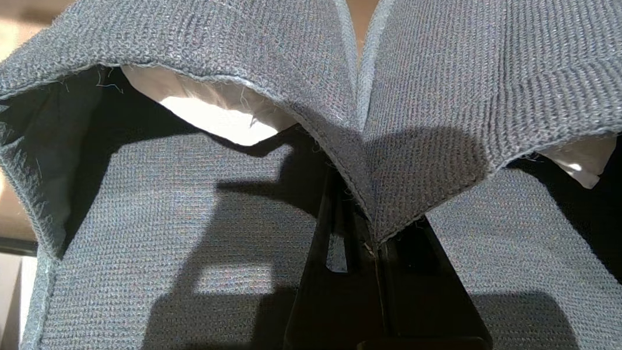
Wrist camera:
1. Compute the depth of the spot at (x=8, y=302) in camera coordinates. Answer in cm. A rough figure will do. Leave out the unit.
37
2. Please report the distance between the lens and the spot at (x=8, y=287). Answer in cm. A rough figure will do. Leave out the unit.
37
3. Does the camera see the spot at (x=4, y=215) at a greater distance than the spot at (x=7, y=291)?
yep
